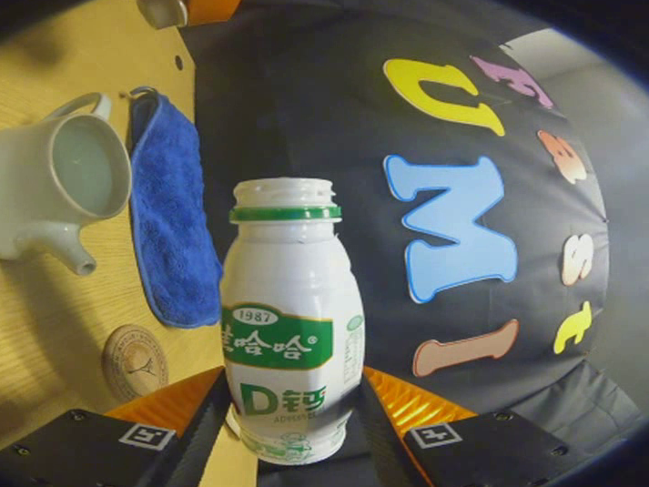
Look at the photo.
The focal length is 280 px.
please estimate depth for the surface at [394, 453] About 2.4 in.
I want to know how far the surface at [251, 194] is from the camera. Looks like 3.8 in.
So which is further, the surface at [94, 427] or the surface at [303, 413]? I think the surface at [303, 413].
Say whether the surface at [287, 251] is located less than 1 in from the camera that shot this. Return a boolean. false
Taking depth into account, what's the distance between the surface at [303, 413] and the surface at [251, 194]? The distance is about 4.0 in.
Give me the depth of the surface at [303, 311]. Its depth is about 3.5 in.
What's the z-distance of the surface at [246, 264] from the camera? That's 3.7 in.
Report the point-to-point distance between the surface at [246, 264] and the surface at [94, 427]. roughly 3.5 in
